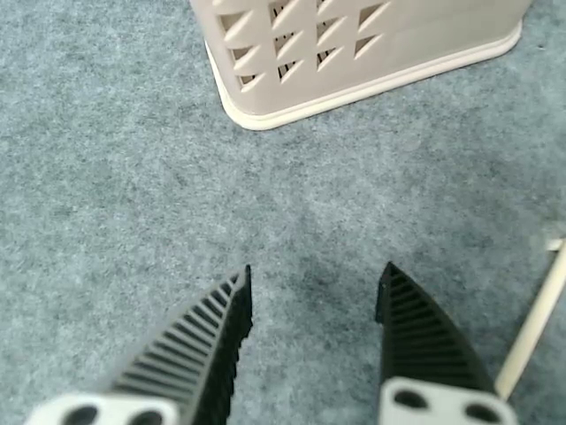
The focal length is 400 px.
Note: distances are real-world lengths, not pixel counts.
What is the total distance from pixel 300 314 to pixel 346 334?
19 millimetres

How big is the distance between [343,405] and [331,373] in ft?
0.04

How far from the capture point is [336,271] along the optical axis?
0.16 meters

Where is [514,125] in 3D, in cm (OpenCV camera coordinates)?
(9.8, -3.4, 16.5)

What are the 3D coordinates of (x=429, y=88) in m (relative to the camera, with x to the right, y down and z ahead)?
(0.065, -0.051, 0.171)

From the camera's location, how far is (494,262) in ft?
0.50

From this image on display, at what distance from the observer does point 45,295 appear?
165mm

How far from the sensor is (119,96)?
0.18m

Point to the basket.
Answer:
(354, 53)

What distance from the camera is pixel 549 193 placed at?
15.8 centimetres

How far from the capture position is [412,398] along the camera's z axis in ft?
0.25

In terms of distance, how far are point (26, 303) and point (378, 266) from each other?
14.3 cm

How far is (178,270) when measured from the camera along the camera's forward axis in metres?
0.16

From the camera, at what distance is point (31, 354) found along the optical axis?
0.16 meters
